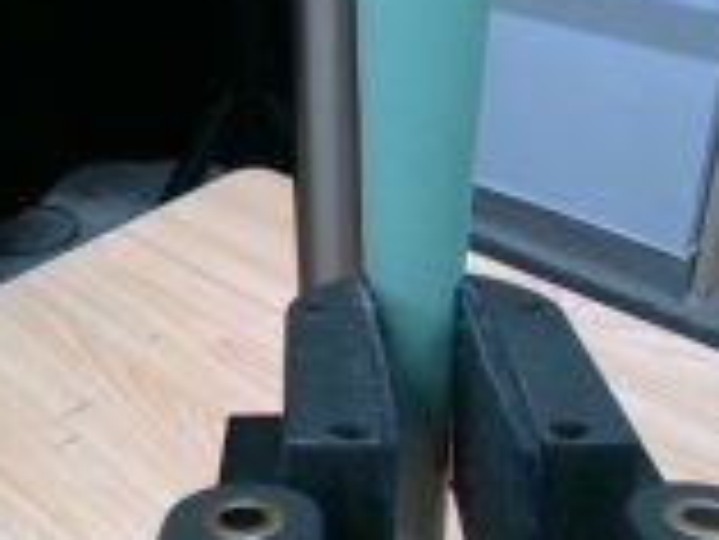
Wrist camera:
**Tell me how far it is between the surface at (707, 464) and the handle near (423, 43). In cm, please. Roughly is fine.**
48 cm.

**Check which of the surface at (441, 25) and the surface at (661, 299) is farther from the camera.**
The surface at (661, 299).

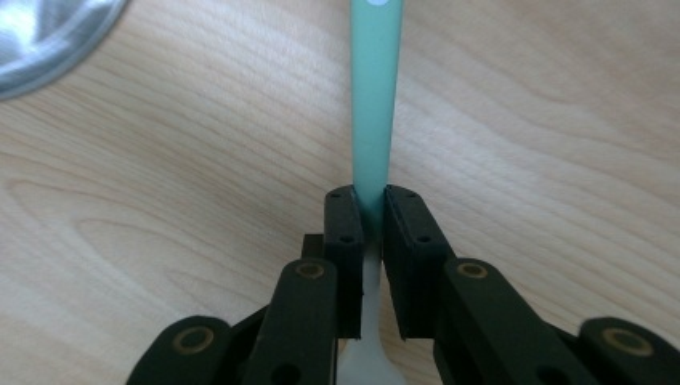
**Tell me how far it is between the slim mint-green plastic handle near (377, 97) and the surface at (129, 132). In cm, please. Roughly is fine.**
10 cm.

**Check which of the surface at (72, 308) and the slim mint-green plastic handle near (377, 97) is farther from the camera.**
The surface at (72, 308).

